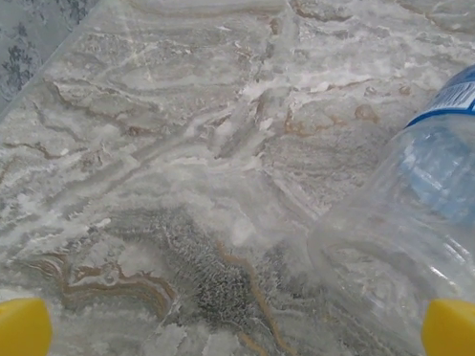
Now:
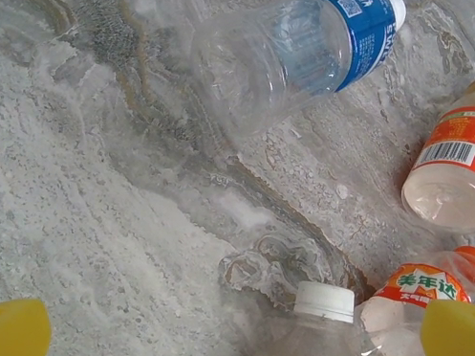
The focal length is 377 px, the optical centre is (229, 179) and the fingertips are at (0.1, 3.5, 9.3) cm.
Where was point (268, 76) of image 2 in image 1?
[430, 266]
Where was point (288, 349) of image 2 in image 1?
out of view
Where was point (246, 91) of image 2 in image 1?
[411, 287]
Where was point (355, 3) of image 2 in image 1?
out of view
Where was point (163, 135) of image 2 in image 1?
out of view
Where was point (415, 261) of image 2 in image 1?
out of view
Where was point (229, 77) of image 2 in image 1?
[380, 276]
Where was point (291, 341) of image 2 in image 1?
out of view
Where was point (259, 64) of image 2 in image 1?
[411, 256]
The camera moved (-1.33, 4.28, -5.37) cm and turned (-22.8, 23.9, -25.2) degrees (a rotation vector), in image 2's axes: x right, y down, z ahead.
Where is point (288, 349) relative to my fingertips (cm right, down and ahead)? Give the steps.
In image 1: out of view, so can't triangulate
Estimated depth ≈ 18.7 cm
Right of the camera = (x - centre x) * depth / focal length = (288 - 229) * 18.7 / 377 = 2.9 cm
Down from the camera = (y - centre y) * depth / focal length = (349 - 179) * 18.7 / 377 = 8.4 cm
Offset = (right, down, depth) - fingertips = (2.9, 8.4, 18.7) - (0.1, 3.5, 9.3) = (2.8, 4.9, 9.4) cm
If I closed now, would that point be between the fingertips? no
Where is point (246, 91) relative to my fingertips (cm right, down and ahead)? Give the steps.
In image 1: (411, 287)
Lens distortion: small
Without the rotation = (411, 287) rotated by (22.8, -23.9, 25.2) degrees = (217, 160)
Parallax in y = 160 - 91 = 69 px
Pixels from centre = 160 - 179 = -19 px
Depth = (focal length * move down - pixels from centre * move ahead) / parallax = (377 * 4.28 - (-19) * (-5.37)) / 69 = (1613.56 - 102.03) / 69 = 1511.53 / 69 = 21.9 cm
Right of the camera = (x - centre x) * depth / focal length = (246 - 229) * 21.9 / 377 = 1.0 cm
Down from the camera = (y - centre y) * depth / focal length = (91 - 179) * 21.9 / 377 = -5.1 cm
Offset = (right, down, depth) - fingertips = (1.0, -5.1, 21.9) - (0.1, 3.5, 9.3) = (0.9, -8.6, 12.6) cm
If I closed now, would that point be between the fingertips? no
